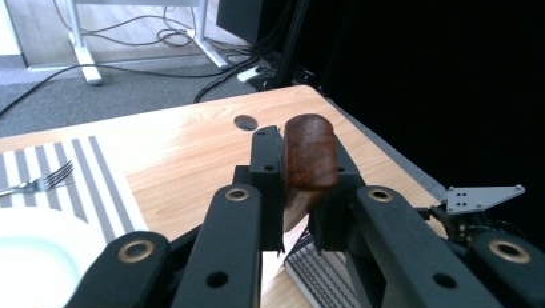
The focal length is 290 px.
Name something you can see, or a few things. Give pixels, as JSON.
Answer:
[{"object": "wooden-handled utensil", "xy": [311, 159]}]

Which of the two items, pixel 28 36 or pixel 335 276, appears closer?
pixel 335 276

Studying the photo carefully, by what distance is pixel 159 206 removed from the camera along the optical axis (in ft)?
1.344

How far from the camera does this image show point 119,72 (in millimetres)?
1682

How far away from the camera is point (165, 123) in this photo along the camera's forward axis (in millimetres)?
533

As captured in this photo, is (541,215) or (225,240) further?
(541,215)

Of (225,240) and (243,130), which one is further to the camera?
(243,130)

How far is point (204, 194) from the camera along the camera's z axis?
0.444 meters

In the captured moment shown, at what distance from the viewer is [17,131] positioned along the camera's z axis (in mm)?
1230

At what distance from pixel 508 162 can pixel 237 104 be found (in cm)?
105.6

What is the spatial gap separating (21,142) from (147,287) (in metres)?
0.516

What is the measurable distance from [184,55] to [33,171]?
176.8 cm

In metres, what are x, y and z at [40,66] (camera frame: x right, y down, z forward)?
(-1.228, -0.466, 1.527)

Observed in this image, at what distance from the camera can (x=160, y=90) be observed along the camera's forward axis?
1.669 meters

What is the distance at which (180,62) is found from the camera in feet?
6.330

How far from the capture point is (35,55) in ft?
5.168

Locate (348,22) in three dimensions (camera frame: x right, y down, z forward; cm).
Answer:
(37.6, -65.3, 143.0)

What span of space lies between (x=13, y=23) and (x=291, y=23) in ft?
4.952
